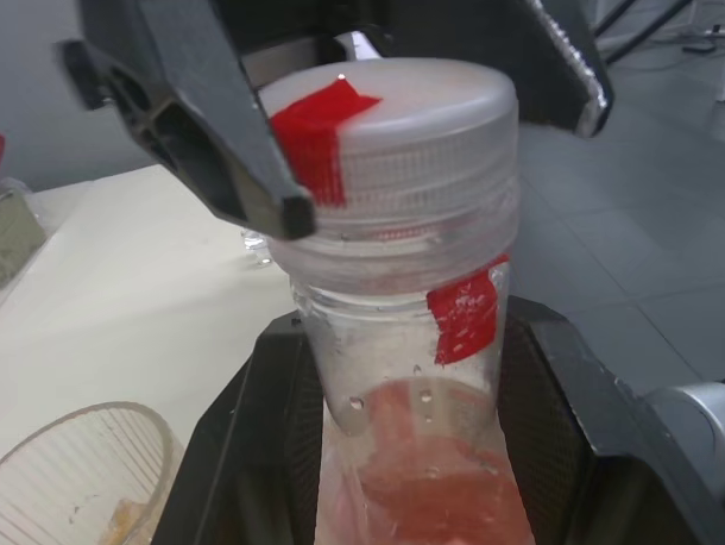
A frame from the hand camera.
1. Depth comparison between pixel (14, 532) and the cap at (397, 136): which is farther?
pixel (14, 532)
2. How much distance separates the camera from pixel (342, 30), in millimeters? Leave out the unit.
105
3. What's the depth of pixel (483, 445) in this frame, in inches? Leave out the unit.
3.2
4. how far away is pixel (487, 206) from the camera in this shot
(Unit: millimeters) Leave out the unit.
56
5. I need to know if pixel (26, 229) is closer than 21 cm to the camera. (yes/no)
No
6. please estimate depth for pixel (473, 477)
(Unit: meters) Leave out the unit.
0.086
